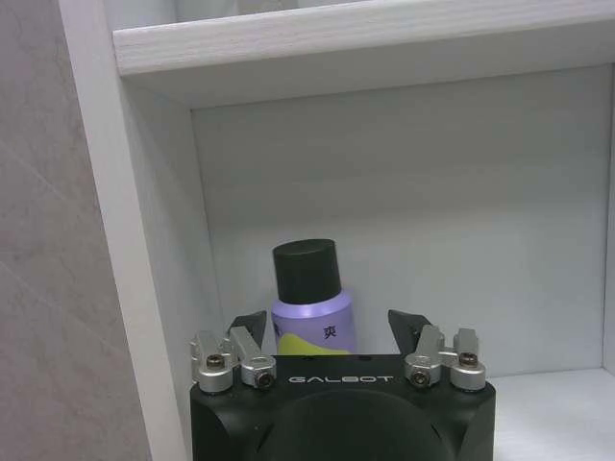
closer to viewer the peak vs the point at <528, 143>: peak not visible
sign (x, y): can't see any sign
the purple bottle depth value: 19.1 cm
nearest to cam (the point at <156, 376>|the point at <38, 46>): the point at <156, 376>
